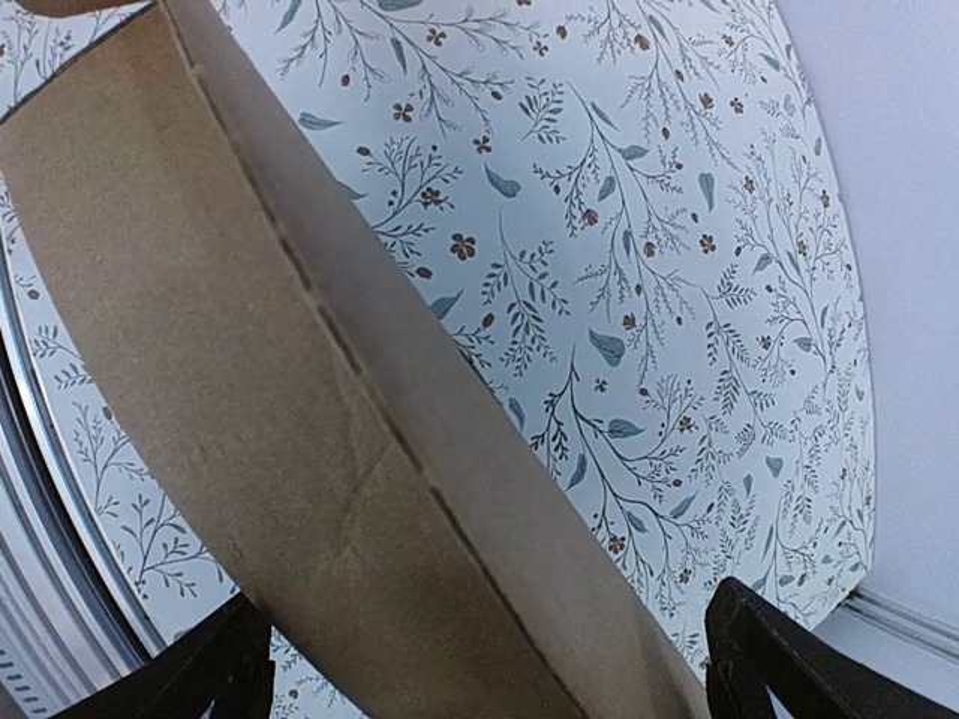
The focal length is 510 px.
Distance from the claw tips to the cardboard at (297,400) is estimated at six centimetres.
